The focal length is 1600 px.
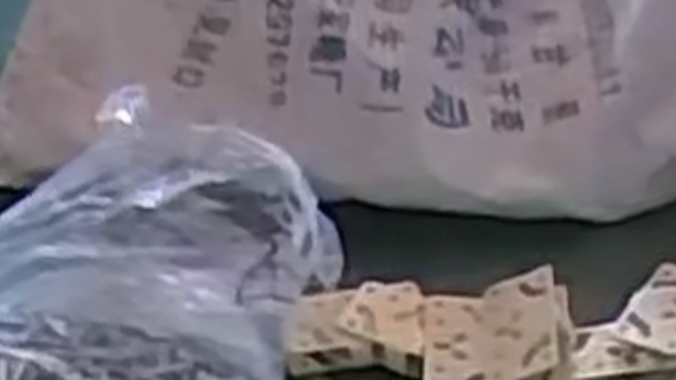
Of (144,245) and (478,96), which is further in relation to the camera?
(478,96)

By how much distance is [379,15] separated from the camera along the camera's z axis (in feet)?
3.29

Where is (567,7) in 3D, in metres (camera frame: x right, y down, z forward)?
(0.148, -0.118, 1.034)

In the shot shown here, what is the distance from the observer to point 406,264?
40.37 inches

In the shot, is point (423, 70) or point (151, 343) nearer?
point (151, 343)

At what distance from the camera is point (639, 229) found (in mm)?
1002

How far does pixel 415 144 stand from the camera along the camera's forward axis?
0.97 metres

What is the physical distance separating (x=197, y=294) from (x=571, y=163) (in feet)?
0.82

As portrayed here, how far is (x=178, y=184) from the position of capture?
86.6 centimetres

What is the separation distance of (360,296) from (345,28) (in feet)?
0.62

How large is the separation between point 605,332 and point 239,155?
0.22m

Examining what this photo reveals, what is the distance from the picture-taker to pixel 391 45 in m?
0.99

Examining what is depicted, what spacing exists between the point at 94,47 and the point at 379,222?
0.24m

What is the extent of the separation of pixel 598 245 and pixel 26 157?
385mm

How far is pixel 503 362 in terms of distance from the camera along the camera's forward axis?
0.84m

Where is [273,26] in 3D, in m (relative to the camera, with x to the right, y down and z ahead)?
(-0.040, -0.102, 1.004)

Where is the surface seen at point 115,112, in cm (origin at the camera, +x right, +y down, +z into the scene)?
(-12.6, -4.4, 91.0)

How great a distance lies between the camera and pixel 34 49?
3.602 ft

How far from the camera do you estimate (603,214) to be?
0.98 meters

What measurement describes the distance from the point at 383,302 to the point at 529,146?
149 mm
